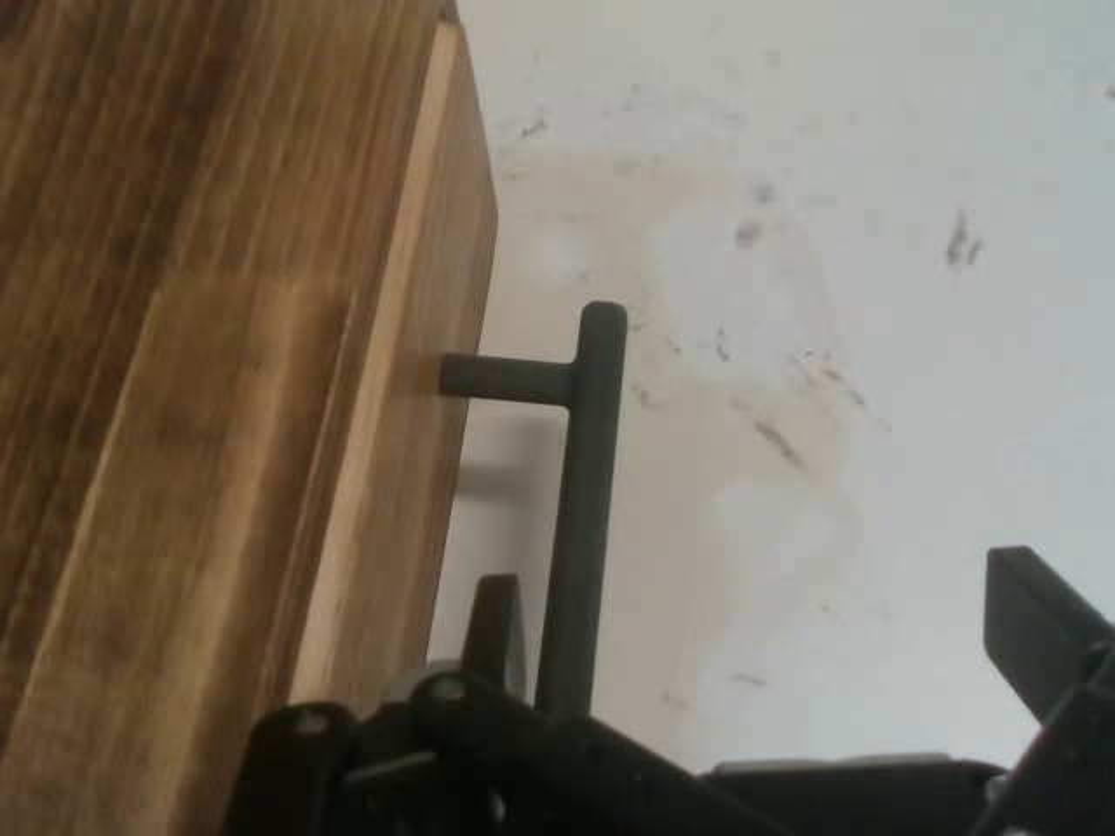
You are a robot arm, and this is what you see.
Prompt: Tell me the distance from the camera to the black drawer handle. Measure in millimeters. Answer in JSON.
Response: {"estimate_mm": 310}

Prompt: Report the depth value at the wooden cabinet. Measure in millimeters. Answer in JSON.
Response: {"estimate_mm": 260}

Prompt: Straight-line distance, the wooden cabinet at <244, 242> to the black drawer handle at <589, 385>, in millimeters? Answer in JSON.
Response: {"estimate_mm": 105}

